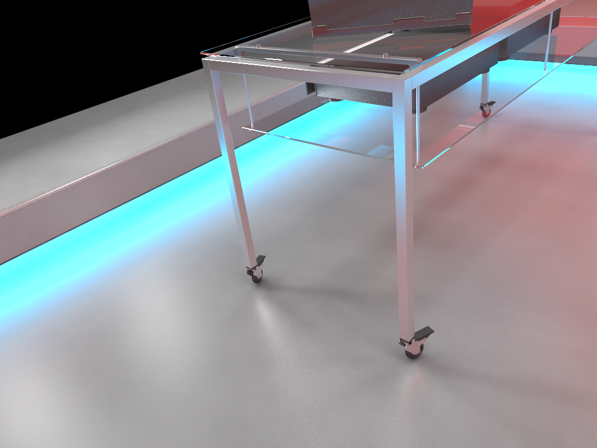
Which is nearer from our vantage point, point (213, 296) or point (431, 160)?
point (431, 160)

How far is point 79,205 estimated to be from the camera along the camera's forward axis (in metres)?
1.80

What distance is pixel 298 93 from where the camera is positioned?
247cm

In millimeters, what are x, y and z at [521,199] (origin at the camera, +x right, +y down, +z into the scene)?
(774, -84, 1793)

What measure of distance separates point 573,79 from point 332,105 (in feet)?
6.63

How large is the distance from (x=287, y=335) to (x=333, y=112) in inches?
23.6

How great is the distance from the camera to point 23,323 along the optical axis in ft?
5.04

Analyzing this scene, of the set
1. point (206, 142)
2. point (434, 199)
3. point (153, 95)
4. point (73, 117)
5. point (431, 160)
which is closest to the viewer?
point (431, 160)

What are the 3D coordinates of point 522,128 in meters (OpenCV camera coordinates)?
(1.00, -0.43, 2.32)

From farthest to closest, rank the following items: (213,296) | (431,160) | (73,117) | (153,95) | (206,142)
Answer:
(153,95) > (73,117) > (206,142) > (213,296) > (431,160)

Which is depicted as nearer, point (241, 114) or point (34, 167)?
point (34, 167)

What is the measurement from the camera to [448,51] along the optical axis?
1.00 meters

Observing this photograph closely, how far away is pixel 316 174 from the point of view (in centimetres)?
217

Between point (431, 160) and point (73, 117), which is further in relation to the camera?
point (73, 117)

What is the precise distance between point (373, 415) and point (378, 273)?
0.51 meters

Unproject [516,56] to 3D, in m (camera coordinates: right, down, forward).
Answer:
(0.67, -0.52, 1.60)

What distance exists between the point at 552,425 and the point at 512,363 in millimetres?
170

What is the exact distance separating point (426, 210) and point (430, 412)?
33.6 inches

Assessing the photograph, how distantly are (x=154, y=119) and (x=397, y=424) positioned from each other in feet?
5.56

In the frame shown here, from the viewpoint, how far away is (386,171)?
2109 millimetres

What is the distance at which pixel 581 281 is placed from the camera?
1.39m

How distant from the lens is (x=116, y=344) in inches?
55.3

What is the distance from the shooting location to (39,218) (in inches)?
67.3
